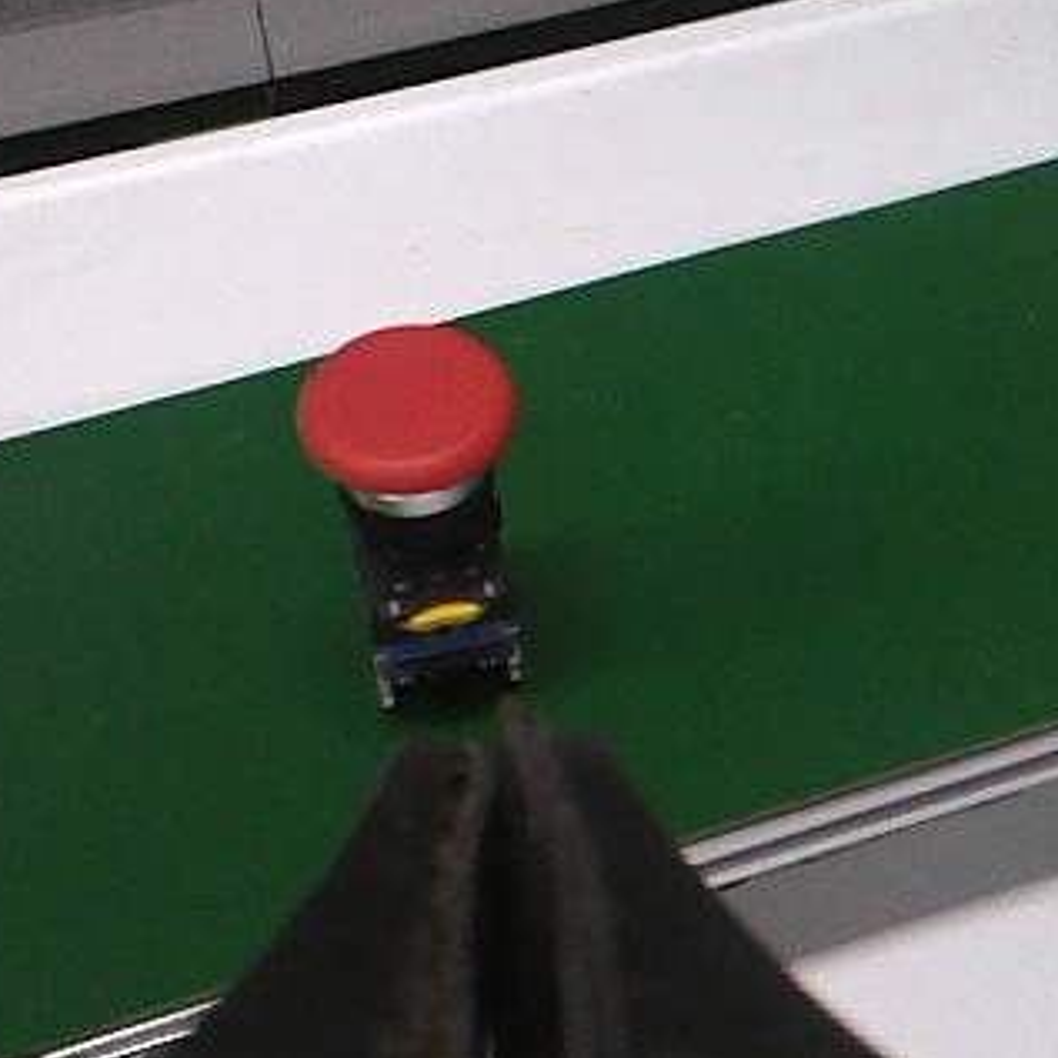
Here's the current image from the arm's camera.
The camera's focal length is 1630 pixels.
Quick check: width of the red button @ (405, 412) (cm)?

3.7

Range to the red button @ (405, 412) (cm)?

27.8

